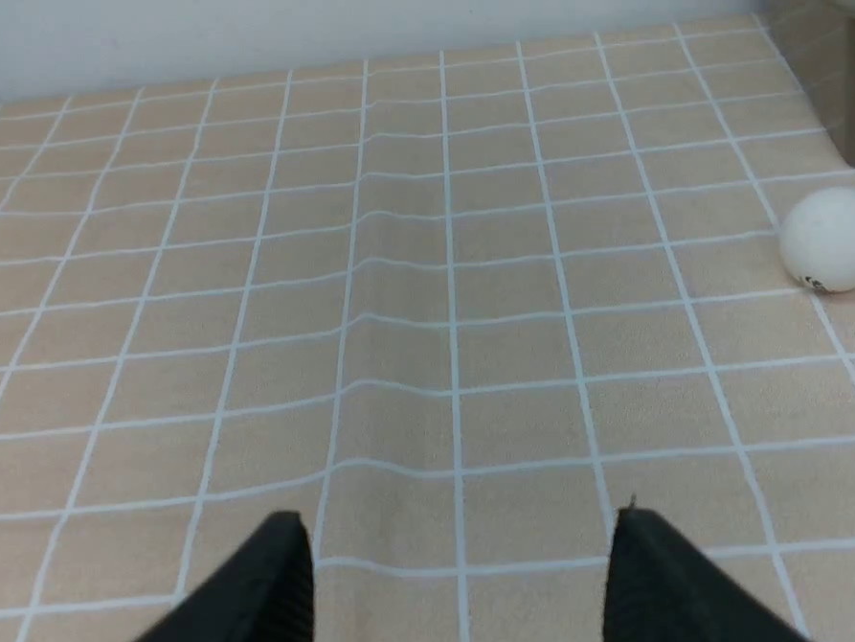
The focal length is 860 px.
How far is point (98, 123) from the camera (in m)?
0.528
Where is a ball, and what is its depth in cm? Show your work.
Pixel: (835, 236)
Edge pixels: (835, 187), (835, 291)
Size in pixels = 291 - 187 = 104 px
True size ≈ 4.0 cm
Depth = focal length · true size / size in pixels = 860 · 4.0 / 104 = 33.1 cm
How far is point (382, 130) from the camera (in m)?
0.482
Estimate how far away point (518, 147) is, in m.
0.456
